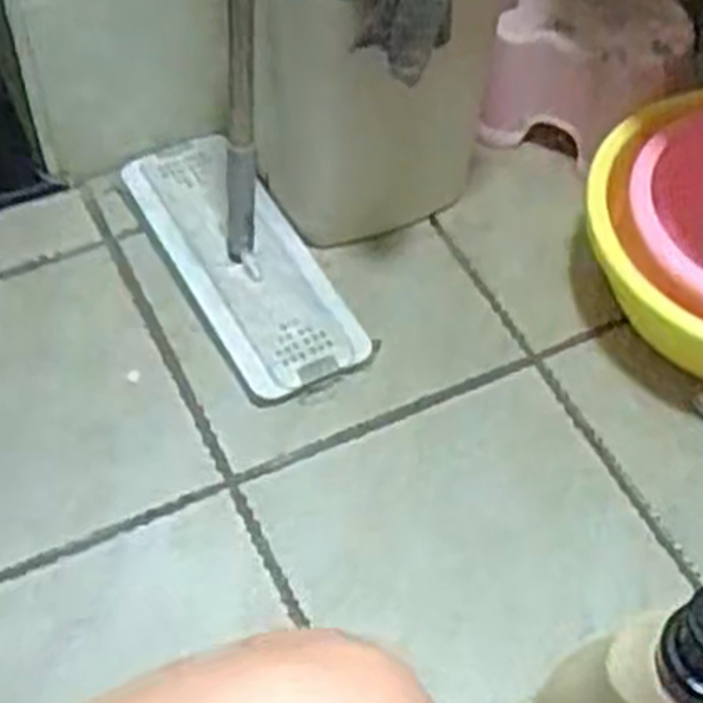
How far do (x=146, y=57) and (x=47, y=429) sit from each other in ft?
1.244

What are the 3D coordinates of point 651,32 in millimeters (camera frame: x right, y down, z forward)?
(307, -326, 1155)

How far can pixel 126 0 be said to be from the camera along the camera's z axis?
1069 millimetres

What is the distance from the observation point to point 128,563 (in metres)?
0.931

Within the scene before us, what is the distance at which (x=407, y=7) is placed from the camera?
34.07 inches

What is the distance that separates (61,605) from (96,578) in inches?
1.29

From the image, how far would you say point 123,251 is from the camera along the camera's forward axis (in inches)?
44.06

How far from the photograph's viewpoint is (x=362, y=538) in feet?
3.116

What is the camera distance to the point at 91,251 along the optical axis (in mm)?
1120

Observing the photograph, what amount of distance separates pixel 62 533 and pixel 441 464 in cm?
31.7

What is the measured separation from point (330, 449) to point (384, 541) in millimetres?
99

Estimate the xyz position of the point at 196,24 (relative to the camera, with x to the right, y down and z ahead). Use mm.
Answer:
(-146, -309, 1084)

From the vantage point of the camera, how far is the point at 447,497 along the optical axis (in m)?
0.966

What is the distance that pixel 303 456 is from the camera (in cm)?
99.4

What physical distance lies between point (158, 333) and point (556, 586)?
420mm

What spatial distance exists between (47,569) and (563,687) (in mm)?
417

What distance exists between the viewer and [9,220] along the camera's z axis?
1.129 meters

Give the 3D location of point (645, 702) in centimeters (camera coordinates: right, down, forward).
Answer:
(16.3, 19.4, 63.2)
